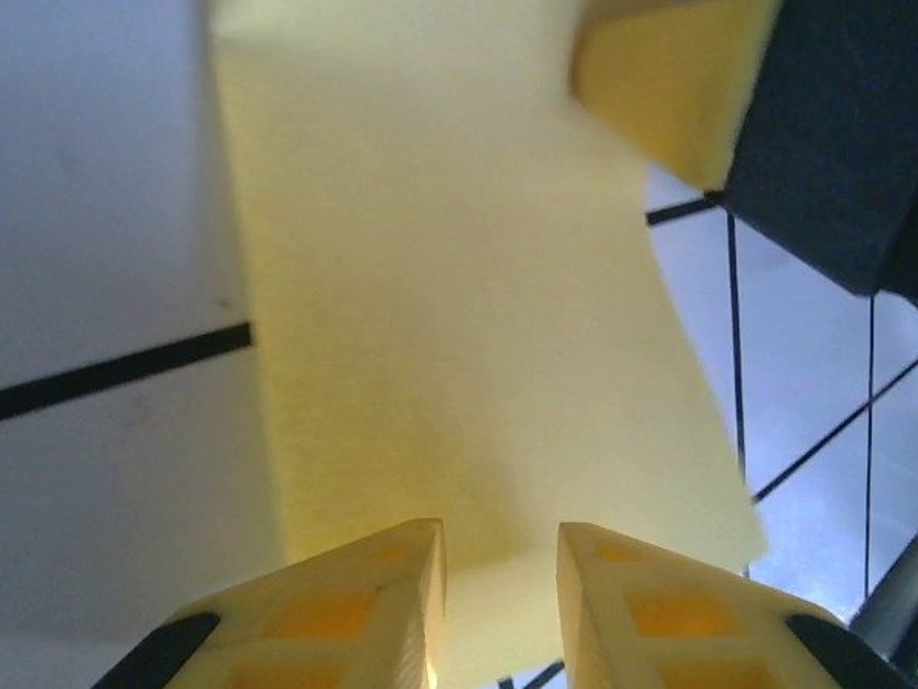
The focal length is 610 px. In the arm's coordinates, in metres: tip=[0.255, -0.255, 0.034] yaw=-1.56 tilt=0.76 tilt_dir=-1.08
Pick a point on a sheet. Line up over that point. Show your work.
Sheet: at (447, 295)
Spot straight below the gripper: (405, 496)
Offset right in the image ≈ 0.010 m
Offset up in the image ≈ 0.038 m
Image right, in the arm's axes = (cos(yaw), sin(yaw)) = (cos(-1.56), sin(-1.56)) = (0.011, -1.000)
Image up, in the arm's axes = (-sin(yaw), cos(yaw)) = (1.000, 0.011)
Move = offset right × image right + offset up × image up = 0.010 × (0.011, -1.000) + 0.038 × (1.000, 0.011) = (0.038, -0.010) m
New position = tip + move = (0.255, -0.255) + (0.038, -0.010) = (0.293, -0.265) m
Distance to move = √(0.038² + (-0.010)²) = 0.039 m
Lined up before moving (within 0.02 m)? 0.039 ≥ 0.02, so no
